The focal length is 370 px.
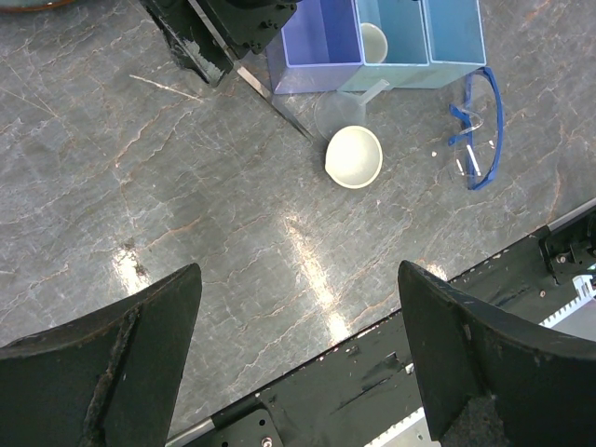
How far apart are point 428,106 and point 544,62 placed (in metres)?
0.210

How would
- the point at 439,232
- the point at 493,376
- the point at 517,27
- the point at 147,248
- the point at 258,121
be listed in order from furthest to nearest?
the point at 517,27 → the point at 439,232 → the point at 258,121 → the point at 147,248 → the point at 493,376

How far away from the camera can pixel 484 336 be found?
78mm

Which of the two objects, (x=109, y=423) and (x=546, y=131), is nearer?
(x=109, y=423)

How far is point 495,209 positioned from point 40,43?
526 millimetres

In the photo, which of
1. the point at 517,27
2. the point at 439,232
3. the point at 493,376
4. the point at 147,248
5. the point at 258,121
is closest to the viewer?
the point at 493,376

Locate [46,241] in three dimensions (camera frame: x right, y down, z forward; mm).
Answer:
(-227, 15, 319)

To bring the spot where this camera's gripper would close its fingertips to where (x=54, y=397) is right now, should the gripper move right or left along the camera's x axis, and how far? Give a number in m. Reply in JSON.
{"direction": "left", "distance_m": 0.041}

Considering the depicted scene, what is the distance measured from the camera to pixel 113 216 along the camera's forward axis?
0.335 metres

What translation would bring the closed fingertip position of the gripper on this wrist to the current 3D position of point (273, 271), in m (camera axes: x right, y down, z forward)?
(-0.029, 0.030, 0.230)

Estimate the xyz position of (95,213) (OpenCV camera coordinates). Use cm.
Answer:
(-19.0, -1.0, 33.1)

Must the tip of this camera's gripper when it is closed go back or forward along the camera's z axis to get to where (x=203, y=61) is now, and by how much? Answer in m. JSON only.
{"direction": "forward", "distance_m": 0.086}

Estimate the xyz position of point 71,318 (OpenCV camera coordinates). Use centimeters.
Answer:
(-20.7, 8.3, 32.3)

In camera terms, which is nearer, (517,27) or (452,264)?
(452,264)

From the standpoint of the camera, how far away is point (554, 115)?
19.96 inches

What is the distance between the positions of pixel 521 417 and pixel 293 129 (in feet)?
1.166

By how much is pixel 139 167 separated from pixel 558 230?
0.528 meters

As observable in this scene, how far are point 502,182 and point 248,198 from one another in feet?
1.098

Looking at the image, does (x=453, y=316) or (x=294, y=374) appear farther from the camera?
(x=294, y=374)

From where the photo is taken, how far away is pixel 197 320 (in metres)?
0.355

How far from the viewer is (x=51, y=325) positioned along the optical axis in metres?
0.319

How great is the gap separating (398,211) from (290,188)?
0.435 ft

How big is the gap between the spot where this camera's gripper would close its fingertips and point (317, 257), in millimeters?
246

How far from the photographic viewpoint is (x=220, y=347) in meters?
0.361

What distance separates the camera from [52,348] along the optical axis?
0.067 metres

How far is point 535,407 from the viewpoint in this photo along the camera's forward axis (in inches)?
2.42

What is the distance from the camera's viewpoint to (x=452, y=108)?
1.432 ft
